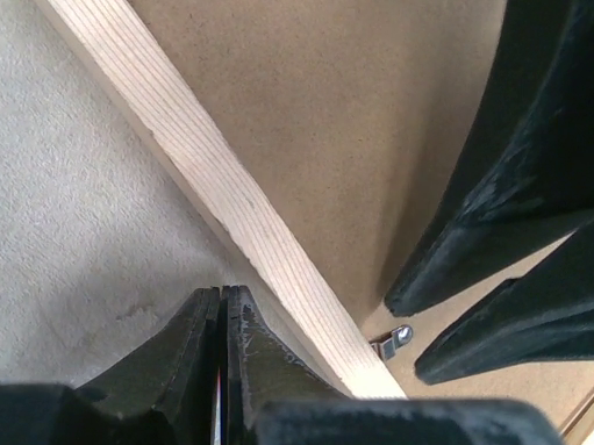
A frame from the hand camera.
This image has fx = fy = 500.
<question>What distance is there between the surface at (154, 119) and the surface at (359, 260)?
[A] 8.2 centimetres
[B] 13.9 centimetres</question>
<answer>A</answer>
<question>What distance is there between the surface at (245, 174) and the surface at (435, 311)?
[A] 9.7 centimetres
[B] 5.4 centimetres
[C] 17.3 centimetres</question>
<answer>A</answer>
<question>What distance is there between the surface at (6, 212) and the surface at (370, 436)?
[A] 8.0 centimetres
[B] 11.9 centimetres</question>
<answer>B</answer>
